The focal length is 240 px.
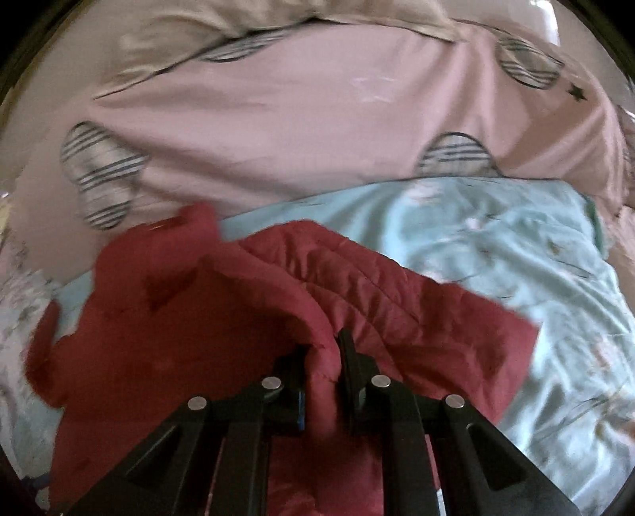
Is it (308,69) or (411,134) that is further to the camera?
(411,134)

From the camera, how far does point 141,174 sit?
10.42 inches

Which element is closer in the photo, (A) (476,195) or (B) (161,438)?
(B) (161,438)

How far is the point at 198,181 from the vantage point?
0.941 feet

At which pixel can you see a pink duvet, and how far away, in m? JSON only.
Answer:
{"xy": [318, 119], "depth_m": 0.265}

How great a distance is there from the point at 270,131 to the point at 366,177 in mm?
137

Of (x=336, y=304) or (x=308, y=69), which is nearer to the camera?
(x=336, y=304)

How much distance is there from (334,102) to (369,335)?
28.1cm

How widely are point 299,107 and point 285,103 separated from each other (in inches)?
0.72

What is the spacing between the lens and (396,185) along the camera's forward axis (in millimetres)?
309

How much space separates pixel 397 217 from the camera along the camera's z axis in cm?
26.7

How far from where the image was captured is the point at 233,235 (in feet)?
1.049

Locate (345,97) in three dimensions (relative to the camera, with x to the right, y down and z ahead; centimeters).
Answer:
(2.9, -22.1, 25.5)

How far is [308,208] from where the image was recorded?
31.6 cm

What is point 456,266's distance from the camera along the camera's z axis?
0.747 feet

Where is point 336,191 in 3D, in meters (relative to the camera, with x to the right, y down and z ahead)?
(0.019, -0.106, 0.312)

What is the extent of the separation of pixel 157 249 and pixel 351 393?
0.270 metres

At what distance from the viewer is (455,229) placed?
0.823ft
